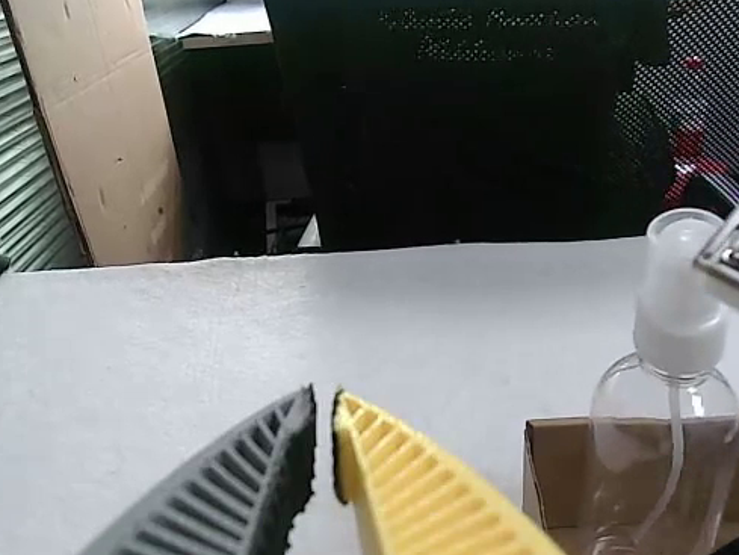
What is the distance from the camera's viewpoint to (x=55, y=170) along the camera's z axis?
116.7 centimetres

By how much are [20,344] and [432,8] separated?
382 mm

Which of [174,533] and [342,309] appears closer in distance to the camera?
[174,533]

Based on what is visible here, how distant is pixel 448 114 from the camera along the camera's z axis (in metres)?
0.590

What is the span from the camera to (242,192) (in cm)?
218.4

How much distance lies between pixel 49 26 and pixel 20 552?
1.039m

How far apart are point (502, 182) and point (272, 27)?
9.66 inches

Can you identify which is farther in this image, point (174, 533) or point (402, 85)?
point (402, 85)

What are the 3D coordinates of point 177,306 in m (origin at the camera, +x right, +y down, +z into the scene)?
(-0.135, 0.020, 0.480)

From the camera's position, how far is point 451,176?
2.080 ft

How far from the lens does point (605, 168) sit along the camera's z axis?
61.1cm

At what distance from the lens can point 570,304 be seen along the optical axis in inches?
17.43

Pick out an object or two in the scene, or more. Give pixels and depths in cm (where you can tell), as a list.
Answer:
- dark chair [487,96]: 57.5 cm
- standing bottle [668,413]

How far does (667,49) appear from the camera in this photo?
54.0cm

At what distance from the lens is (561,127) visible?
1.928ft

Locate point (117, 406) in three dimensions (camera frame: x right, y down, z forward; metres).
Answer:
(-0.145, 0.074, 0.394)

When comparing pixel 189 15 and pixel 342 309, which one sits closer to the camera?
pixel 342 309

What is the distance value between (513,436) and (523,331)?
0.090 meters
